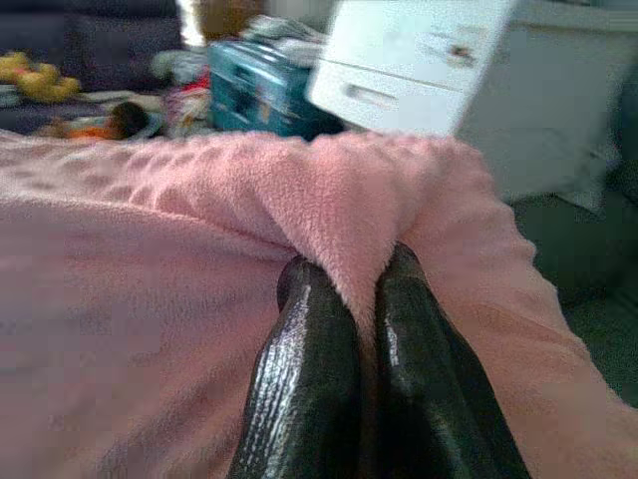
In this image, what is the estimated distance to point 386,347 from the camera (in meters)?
0.063

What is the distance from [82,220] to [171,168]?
0.045m

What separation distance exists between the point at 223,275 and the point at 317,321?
4.5 cm

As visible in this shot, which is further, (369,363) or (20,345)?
(20,345)

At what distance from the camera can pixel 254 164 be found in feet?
0.311

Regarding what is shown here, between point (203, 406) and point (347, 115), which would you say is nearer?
point (203, 406)

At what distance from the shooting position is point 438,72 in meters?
0.497

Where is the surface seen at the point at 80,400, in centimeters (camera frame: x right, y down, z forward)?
(-5.2, 3.5, 8.7)

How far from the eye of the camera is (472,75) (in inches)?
18.13

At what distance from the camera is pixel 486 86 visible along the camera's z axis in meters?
0.489

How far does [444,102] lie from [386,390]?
1.596ft

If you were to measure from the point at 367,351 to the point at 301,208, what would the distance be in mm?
31

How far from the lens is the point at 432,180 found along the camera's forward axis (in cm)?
13.8

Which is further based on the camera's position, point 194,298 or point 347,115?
point 347,115

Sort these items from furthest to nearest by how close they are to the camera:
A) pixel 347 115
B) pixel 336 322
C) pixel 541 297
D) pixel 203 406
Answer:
pixel 347 115
pixel 541 297
pixel 203 406
pixel 336 322

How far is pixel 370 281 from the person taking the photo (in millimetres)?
71

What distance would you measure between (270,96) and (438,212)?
772 mm

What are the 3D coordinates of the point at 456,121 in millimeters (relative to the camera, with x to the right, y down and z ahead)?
(163, -139, 477)

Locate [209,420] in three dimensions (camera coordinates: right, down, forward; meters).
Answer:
(-0.023, 0.038, 0.084)

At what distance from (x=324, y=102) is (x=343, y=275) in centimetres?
65.0

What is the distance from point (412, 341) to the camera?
0.201 feet

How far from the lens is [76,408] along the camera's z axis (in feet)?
0.283

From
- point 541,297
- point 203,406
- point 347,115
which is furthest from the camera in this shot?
point 347,115
